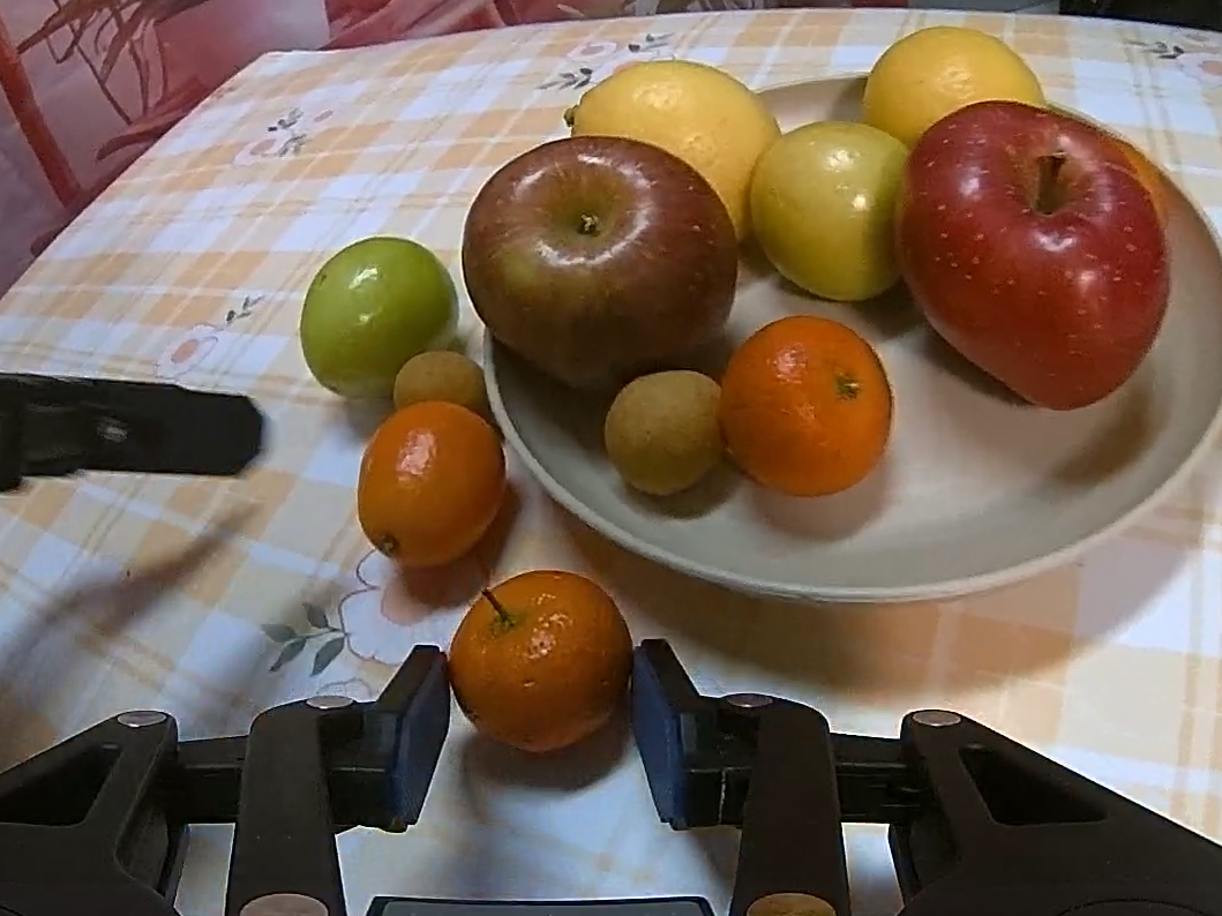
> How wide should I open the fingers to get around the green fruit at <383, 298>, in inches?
roughly 1.9 in
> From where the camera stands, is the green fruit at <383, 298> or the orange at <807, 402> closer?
the orange
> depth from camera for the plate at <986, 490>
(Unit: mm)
roughly 170 mm
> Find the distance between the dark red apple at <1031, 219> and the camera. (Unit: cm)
roughly 14.3 cm
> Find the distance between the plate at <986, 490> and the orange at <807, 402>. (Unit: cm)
roughly 4.8 cm
